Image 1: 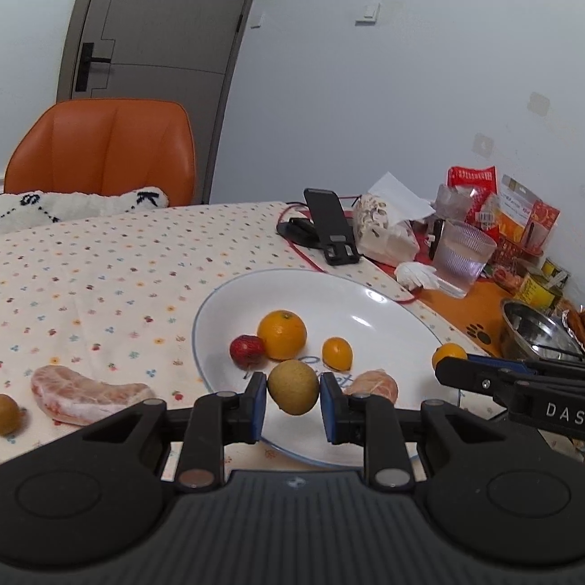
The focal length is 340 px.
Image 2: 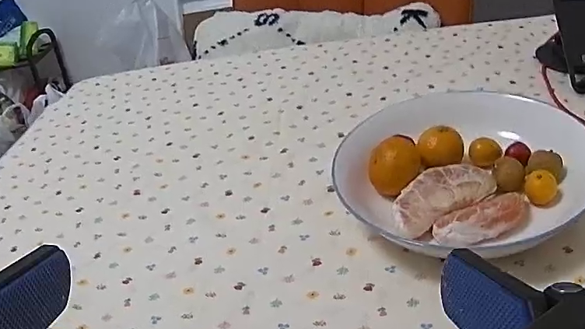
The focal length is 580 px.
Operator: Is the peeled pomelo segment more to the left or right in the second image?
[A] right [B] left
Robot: [A] right
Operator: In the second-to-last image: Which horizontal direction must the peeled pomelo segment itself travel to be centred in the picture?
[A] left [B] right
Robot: [B] right
